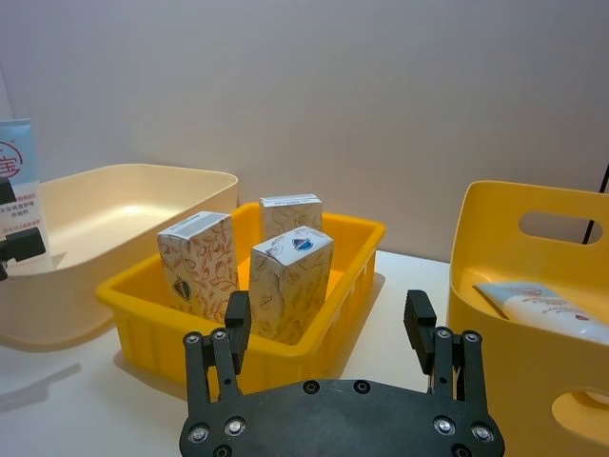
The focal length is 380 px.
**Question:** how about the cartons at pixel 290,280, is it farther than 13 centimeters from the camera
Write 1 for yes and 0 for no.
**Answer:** 1

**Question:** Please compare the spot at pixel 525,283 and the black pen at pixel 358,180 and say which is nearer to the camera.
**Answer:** Not in frame

